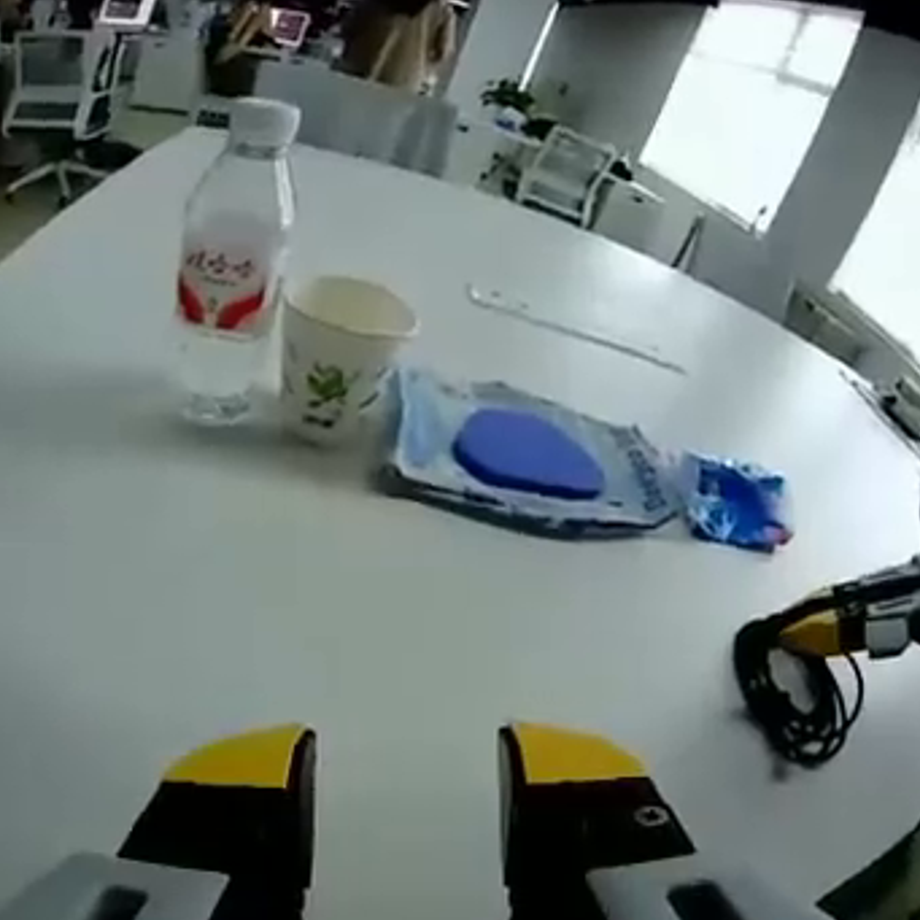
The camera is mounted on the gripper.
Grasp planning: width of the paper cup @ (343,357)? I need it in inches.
2.3 in
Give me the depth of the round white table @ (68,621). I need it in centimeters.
19.6 cm
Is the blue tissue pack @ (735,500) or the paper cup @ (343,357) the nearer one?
the paper cup
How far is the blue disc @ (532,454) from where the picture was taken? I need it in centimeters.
36.4 cm
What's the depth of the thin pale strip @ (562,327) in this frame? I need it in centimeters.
58.8 cm
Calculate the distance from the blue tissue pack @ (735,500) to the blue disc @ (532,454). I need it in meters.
0.203 m
